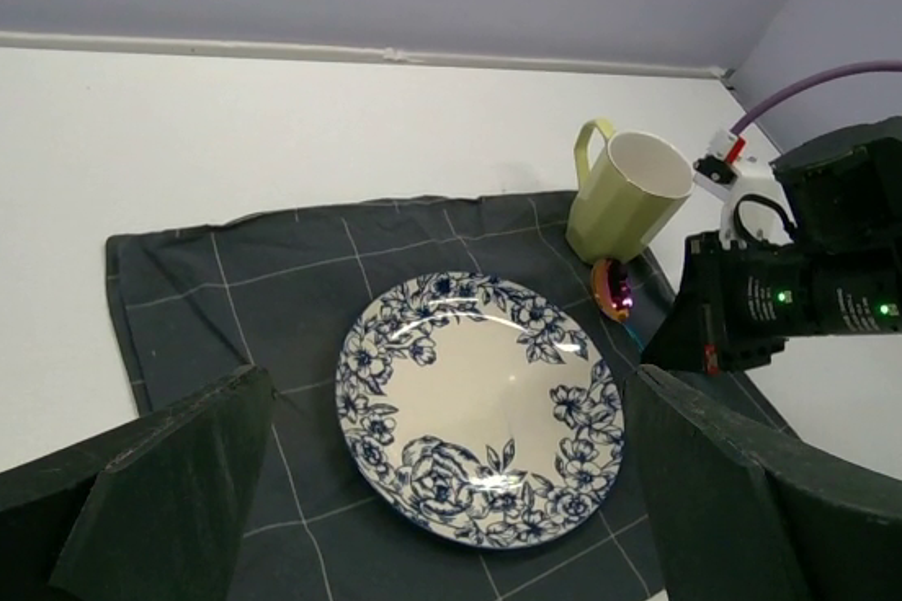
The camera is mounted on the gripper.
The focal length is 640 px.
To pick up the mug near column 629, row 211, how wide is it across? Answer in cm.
9.1 cm
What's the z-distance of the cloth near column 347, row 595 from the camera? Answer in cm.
36.5 cm
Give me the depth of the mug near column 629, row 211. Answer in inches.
20.8 in
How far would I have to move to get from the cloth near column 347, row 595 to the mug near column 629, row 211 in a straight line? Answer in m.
0.356 m
